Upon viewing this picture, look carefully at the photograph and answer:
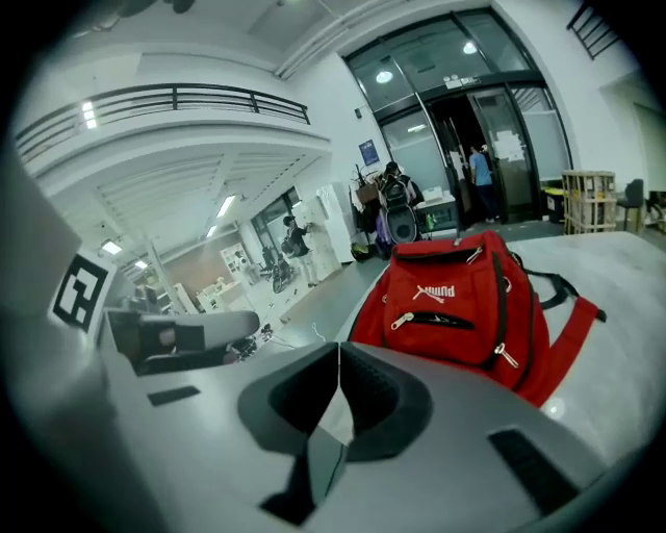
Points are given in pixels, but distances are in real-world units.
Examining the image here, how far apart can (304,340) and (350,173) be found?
2990 millimetres

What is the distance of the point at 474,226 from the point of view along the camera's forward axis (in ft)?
7.712

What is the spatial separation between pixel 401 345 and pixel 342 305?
176.3 centimetres

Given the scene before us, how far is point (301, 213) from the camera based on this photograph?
3.434 meters

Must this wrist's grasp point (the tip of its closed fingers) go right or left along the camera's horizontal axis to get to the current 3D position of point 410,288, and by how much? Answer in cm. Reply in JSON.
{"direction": "right", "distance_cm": 15.1}

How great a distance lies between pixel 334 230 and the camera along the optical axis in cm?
316.1

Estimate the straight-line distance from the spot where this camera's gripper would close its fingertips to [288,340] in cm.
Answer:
183.0

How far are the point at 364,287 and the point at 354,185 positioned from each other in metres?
1.779

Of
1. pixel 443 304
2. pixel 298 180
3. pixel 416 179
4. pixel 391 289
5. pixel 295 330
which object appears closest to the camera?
pixel 443 304

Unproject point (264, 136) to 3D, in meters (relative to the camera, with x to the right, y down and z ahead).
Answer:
(-1.026, -1.786, 1.699)

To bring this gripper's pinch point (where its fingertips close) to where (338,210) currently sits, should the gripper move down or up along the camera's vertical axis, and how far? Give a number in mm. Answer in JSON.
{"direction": "up", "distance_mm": 1144}

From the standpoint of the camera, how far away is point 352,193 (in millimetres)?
2659

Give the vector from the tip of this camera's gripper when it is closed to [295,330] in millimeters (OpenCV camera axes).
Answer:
(-534, 740, 1714)

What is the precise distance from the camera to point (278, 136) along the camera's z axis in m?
1.859

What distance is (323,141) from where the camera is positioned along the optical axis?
102.85 inches

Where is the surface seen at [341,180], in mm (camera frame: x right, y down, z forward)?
(56, -1754, 3002)

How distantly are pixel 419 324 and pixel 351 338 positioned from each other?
0.138 meters

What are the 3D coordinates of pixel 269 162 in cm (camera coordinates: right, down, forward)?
(-144.7, -213.1, 275.9)

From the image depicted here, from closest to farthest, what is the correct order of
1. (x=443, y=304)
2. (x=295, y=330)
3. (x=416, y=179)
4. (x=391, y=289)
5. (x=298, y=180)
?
(x=443, y=304) < (x=391, y=289) < (x=295, y=330) < (x=416, y=179) < (x=298, y=180)

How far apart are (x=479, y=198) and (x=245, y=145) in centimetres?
374.9

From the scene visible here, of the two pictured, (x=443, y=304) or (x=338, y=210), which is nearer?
(x=443, y=304)

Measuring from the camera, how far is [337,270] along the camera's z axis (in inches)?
132.92

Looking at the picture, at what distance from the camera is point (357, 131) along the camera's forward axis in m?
2.417

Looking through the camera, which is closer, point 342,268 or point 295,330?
point 295,330

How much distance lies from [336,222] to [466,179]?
100.49 inches

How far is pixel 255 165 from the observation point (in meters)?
2.589
